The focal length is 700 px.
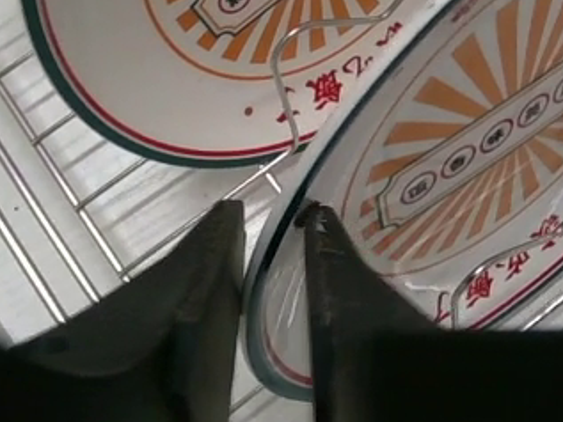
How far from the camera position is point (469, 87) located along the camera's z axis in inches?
6.38

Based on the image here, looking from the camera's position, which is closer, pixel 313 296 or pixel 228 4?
pixel 313 296

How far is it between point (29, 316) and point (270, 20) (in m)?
0.149

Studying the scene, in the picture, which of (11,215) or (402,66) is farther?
(11,215)

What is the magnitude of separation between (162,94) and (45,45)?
0.053m

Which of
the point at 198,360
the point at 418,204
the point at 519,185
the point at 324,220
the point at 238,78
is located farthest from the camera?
the point at 238,78

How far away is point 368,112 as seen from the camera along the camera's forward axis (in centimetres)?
14.1

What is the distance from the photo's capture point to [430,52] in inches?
5.62

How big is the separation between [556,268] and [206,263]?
0.172m

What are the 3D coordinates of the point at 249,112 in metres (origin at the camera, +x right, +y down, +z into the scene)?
(-0.012, -0.037, 0.257)

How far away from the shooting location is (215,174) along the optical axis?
283 millimetres

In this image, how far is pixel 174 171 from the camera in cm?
28.4

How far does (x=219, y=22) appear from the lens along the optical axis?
22.0cm

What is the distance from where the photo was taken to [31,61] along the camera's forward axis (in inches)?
11.55

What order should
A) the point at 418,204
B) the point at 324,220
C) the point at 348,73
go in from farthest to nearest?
the point at 348,73 > the point at 418,204 > the point at 324,220

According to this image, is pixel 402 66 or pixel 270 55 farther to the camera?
pixel 270 55

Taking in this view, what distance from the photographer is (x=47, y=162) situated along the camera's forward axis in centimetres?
28.4

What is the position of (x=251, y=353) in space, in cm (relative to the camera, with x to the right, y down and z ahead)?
(-0.7, 3.2, 16.0)

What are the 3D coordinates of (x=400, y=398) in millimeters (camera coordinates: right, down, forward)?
(6, 9, 33)

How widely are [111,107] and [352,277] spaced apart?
127mm

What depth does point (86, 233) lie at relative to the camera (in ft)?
0.924

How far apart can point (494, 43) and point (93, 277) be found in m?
0.186
